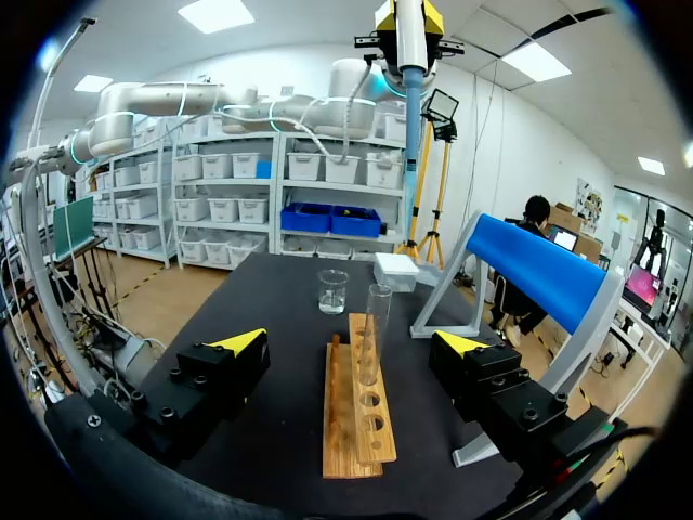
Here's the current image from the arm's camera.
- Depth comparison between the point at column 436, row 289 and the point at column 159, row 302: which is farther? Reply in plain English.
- The point at column 159, row 302, it's more distant.
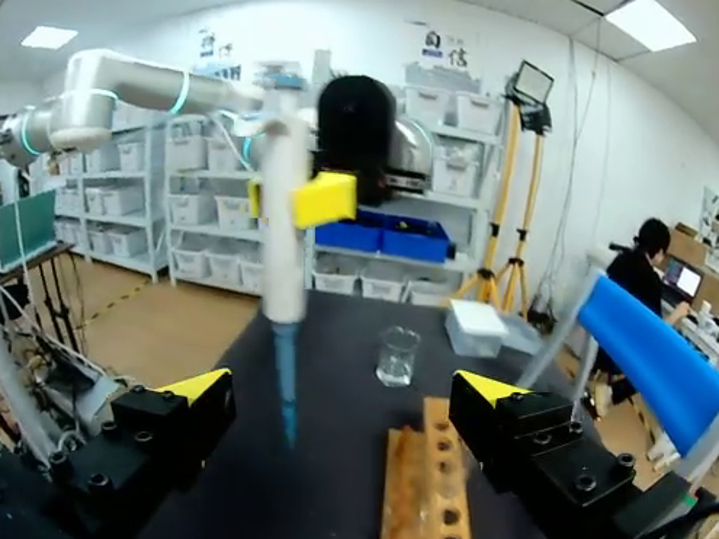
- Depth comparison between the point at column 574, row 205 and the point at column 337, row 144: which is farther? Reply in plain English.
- The point at column 574, row 205, it's more distant.
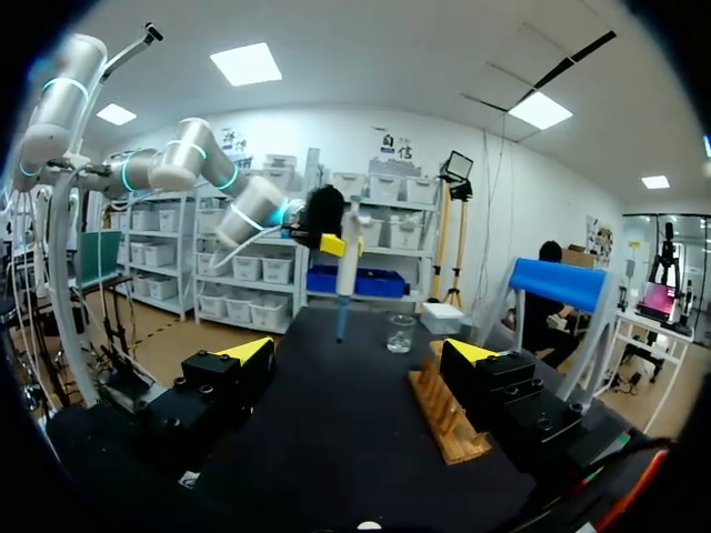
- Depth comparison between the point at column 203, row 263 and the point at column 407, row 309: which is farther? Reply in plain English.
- The point at column 407, row 309, it's more distant.
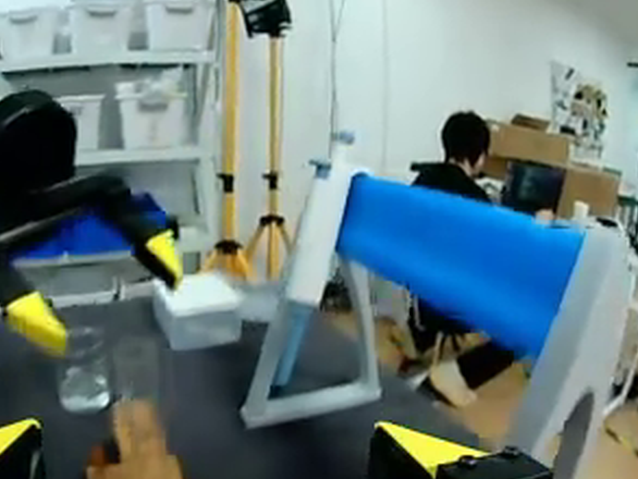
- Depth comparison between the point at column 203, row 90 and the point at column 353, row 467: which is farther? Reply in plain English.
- The point at column 203, row 90, it's more distant.
